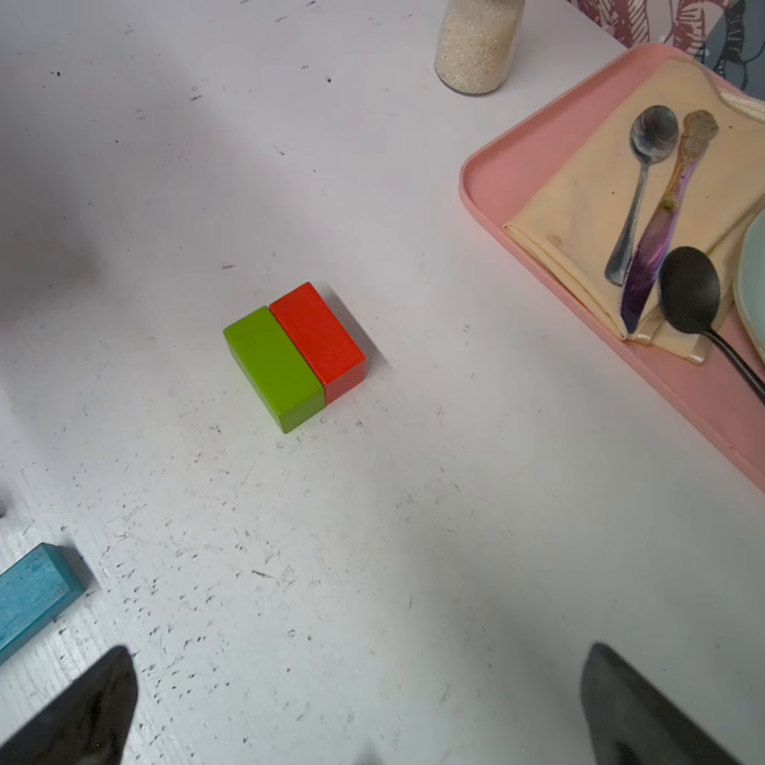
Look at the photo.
Is the black spoon at <690, 283> left or right of the robot hand?
right
Are my finger tips less than 30 centimeters off from the silver spoon at <654, 132>?
no
Say whether the napkin at <755, 166> is left of the gripper.
no
Tell me whether the jaws would still fall short of the napkin at <755, 166> once pushed 20 centimeters along their axis.
yes
How much approach distance remains between the fingertips and the black spoon at <690, 283>? Measure in cm. No need to be exact. Digits only.
25
